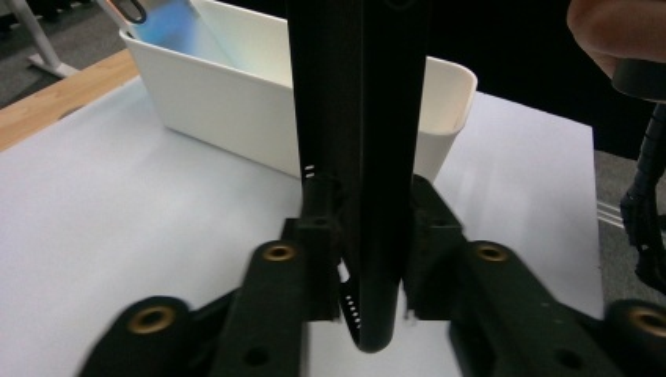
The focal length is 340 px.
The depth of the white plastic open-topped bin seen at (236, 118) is 0.277 metres.
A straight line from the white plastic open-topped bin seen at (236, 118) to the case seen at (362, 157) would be 0.230 metres long.
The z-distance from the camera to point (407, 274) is 0.081 metres.
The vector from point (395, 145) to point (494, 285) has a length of 0.032 metres.
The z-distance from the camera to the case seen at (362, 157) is 0.069 metres.
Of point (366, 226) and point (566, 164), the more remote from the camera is point (566, 164).
